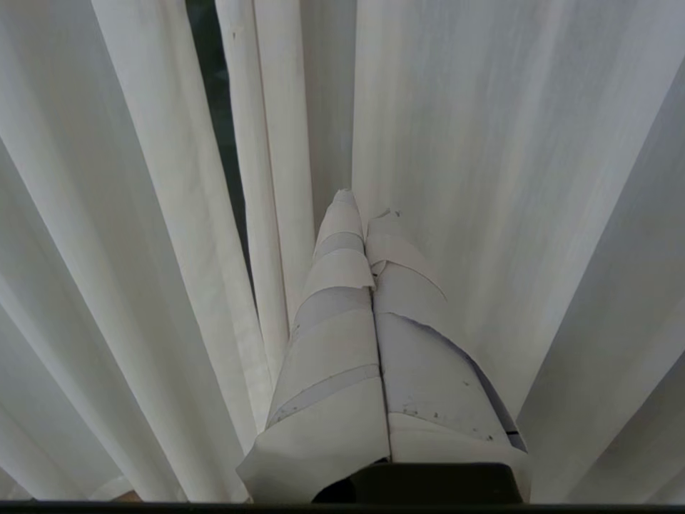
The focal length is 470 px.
Query: What's the range from the camera to the spot at pixel <420, 151>? In centimetres, please. Round it. Tell me briefly.
Result: The spot at pixel <420, 151> sits about 43cm away.
Query: camera to the spot at pixel <604, 284> distance pls
In centimetres, please. Round it. Tell me briefly.
Result: 56cm from the camera.
Query: At what distance from the camera does the spot at pixel <576, 409> appear? In centimetres, please. Round it. Tell me briefly.
Result: The spot at pixel <576, 409> sits about 72cm away.
Query: Give the depth of the spot at pixel <182, 320> relative to the camera. In centimetres, please. Round it. Tell me briefly.
Result: Roughly 51cm.
Query: Find the distance between the spot at pixel <159, 417> and the spot at pixel <254, 397>. In centimetres, please. Round it. Tell me briefly.
Result: About 12cm.
Query: what depth is the spot at pixel <662, 292> at
In centimetres, please. Round it. Tell me briefly.
Result: 55cm, roughly.
Query: how far the spot at pixel <182, 320> from the spot at pixel <576, 409>
In centimetres, please. Round it. Tell me briefly.
Result: About 60cm.
Query: Judge whether the spot at pixel <254, 397> lies more than 80cm away from the camera. (yes/no)
Result: no
